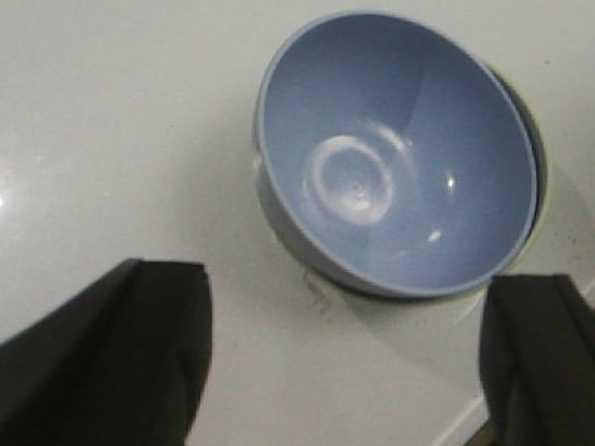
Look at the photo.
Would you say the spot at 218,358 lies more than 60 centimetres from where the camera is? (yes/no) No.
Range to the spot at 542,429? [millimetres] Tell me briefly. From the viewpoint of this photo, the spot at 542,429 is 81 millimetres away.
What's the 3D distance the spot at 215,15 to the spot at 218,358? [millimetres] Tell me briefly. The distance from the spot at 215,15 to the spot at 218,358 is 192 millimetres.
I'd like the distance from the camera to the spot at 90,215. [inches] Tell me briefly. Along the camera's viewing axis, the spot at 90,215 is 14.9 inches out.
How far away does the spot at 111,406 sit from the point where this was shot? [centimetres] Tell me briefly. The spot at 111,406 has a depth from the camera of 8.8 centimetres.
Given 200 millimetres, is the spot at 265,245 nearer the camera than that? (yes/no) No.
